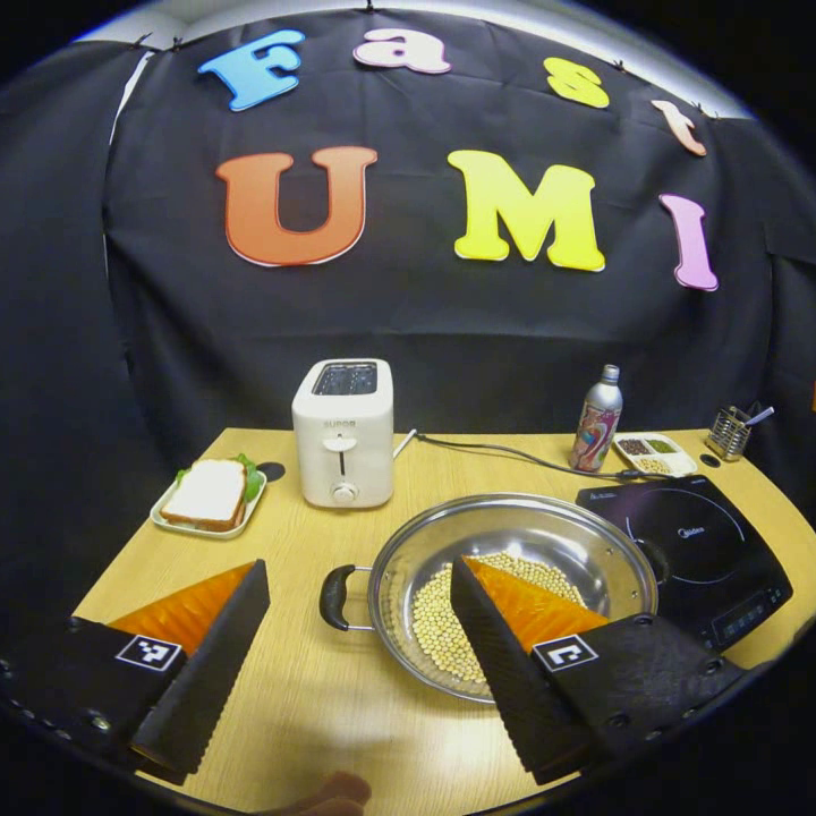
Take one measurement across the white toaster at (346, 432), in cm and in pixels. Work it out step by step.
Real size ≈ 11.1 cm
Edges: (295, 432), (392, 432)
Size in pixels = 392 - 295 = 97 px
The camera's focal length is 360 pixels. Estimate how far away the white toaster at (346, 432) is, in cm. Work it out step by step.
Depth = focal length × real size / size in pixels = 360 × 11.1 / 97 = 41.2 cm
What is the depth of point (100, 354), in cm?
60.9
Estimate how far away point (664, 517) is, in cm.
34.4
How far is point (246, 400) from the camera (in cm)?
74.5
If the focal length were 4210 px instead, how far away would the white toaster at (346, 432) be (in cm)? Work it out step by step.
Depth = focal length × real size / size in pixels = 4210 × 11.1 / 97 = 481.8 cm
